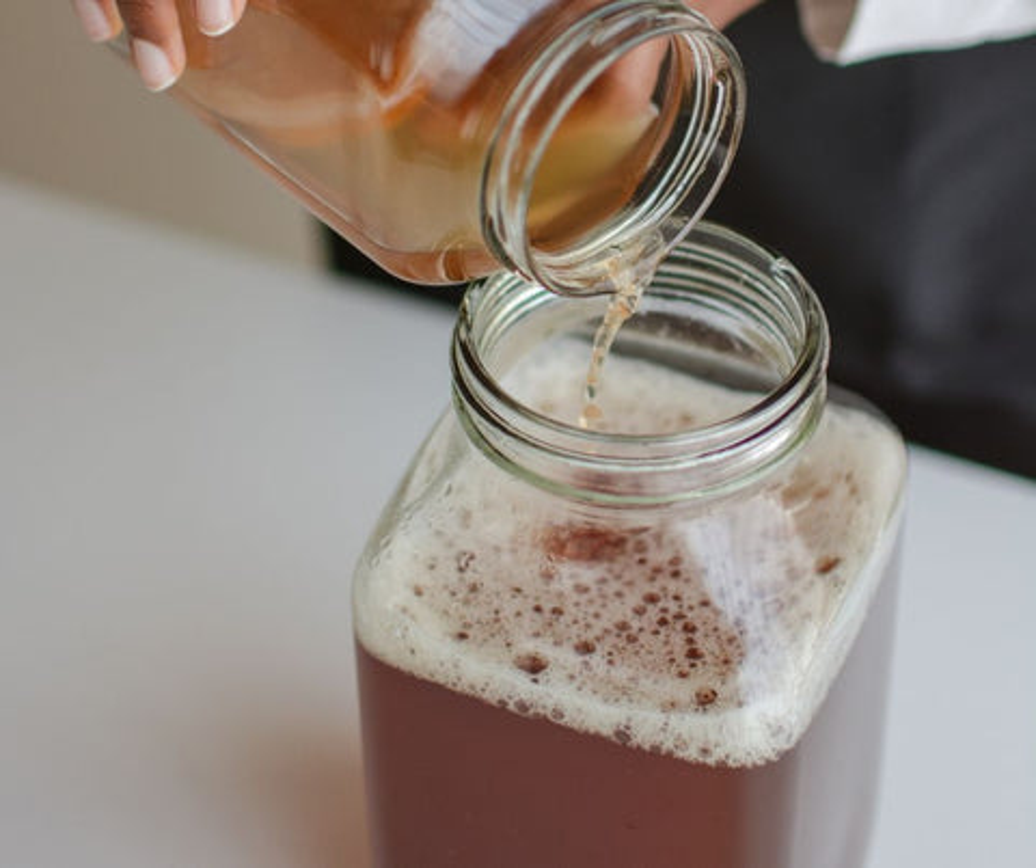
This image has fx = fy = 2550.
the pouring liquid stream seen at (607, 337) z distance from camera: 28.6 inches
